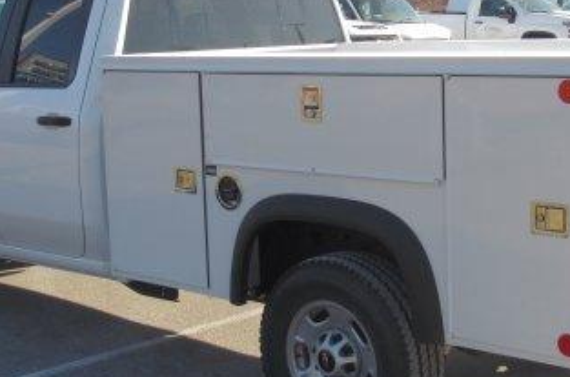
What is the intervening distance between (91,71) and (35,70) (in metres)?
0.54

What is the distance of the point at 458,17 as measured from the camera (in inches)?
978

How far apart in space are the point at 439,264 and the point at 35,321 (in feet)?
12.0

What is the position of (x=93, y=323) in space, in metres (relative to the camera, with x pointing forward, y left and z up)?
(7.24, 1.17, -0.82)

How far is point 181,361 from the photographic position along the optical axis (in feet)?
21.1

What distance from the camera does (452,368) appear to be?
20.0 ft

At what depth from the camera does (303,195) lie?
4.86m

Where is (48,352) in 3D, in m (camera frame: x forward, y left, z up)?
(6.70, 1.33, -0.92)

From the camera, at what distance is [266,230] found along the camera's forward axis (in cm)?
525

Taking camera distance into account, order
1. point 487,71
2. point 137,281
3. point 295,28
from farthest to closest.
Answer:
point 295,28 → point 137,281 → point 487,71

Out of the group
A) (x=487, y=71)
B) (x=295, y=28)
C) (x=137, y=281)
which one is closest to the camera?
(x=487, y=71)

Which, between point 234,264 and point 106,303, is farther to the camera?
point 106,303

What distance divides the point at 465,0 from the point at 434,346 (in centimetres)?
2114

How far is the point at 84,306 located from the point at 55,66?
2003 millimetres

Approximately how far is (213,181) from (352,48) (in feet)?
5.85

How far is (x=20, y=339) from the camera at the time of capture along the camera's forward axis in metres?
6.97

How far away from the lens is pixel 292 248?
538 cm

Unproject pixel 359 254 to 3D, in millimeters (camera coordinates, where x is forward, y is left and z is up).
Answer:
(4857, -308, -270)

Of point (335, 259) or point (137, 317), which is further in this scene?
point (137, 317)

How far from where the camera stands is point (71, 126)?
5957 mm

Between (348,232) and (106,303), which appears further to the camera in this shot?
(106,303)

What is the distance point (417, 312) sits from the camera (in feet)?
14.8

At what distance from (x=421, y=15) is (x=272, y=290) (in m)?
19.9
